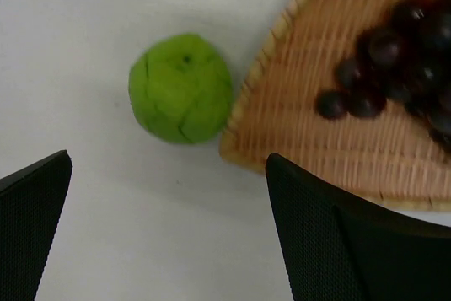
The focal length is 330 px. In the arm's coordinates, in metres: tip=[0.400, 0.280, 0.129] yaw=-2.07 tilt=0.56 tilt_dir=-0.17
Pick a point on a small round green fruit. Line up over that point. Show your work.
Small round green fruit: pixel (181, 88)
Where the gripper would land: (187, 122)
Offset right in the picture ≈ -0.002 m
Offset up in the picture ≈ 0.021 m
Picture right, in the arm's axes = (cos(yaw), sin(yaw)) = (cos(-2.07), sin(-2.07)) = (-0.479, -0.878)
Picture up, in the arm's axes = (-sin(yaw), cos(yaw)) = (0.878, -0.479)
Move = offset right × picture right + offset up × picture up = -0.002 × (-0.479, -0.878) + 0.021 × (0.878, -0.479) = (0.019, -0.008) m
New position = tip + move = (0.400, 0.280) + (0.019, -0.008) = (0.419, 0.272) m
Length of the move = √(0.019² + (-0.008)²) = 0.021 m
Lined up already (within 0.02 m)? 0.021 ≥ 0.02, so no
